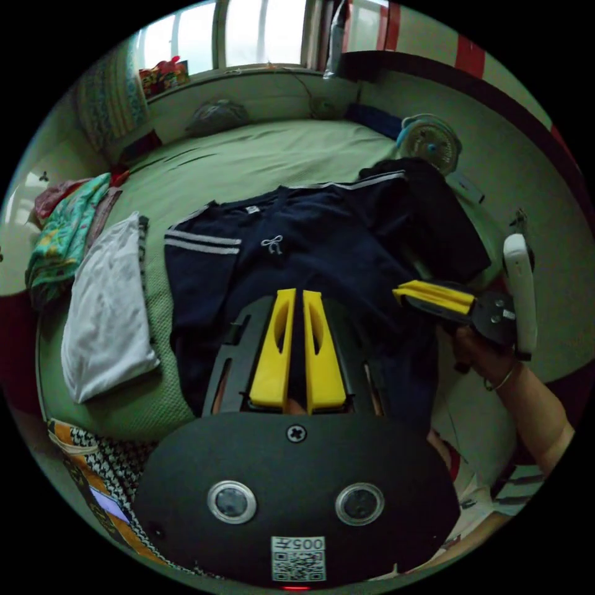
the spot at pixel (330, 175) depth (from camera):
52.2 centimeters.
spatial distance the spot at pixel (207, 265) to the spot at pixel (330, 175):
51.8 centimeters.
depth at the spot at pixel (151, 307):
30.3 centimeters.
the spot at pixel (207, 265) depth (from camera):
33.9 centimeters.
